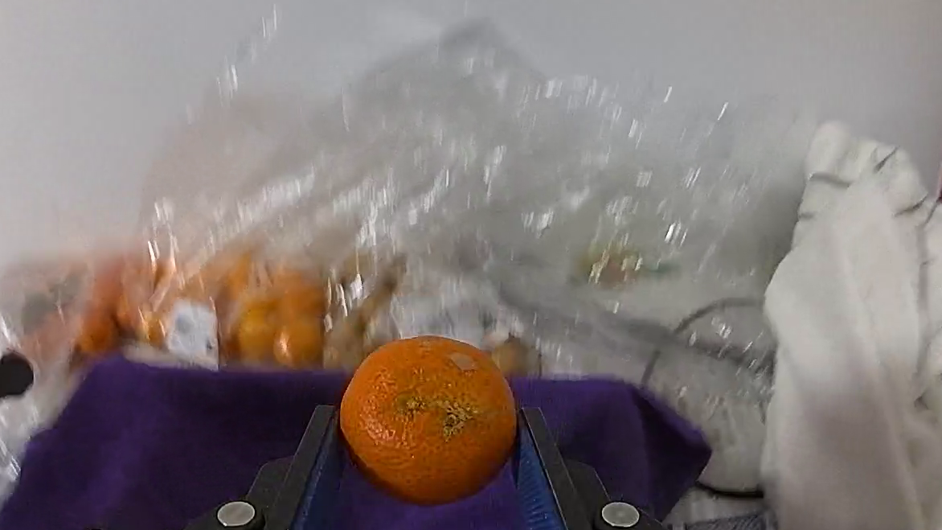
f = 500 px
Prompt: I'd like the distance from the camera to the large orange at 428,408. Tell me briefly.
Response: Seen from the camera, the large orange at 428,408 lies at a depth of 10.5 centimeters.

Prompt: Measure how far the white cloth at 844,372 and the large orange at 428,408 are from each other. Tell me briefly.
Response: distance from the white cloth at 844,372 to the large orange at 428,408 is roughly 16.6 centimeters

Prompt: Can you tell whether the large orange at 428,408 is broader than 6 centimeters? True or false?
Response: False.

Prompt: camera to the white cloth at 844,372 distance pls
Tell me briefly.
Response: The white cloth at 844,372 appears at a camera distance of 14.1 centimeters.

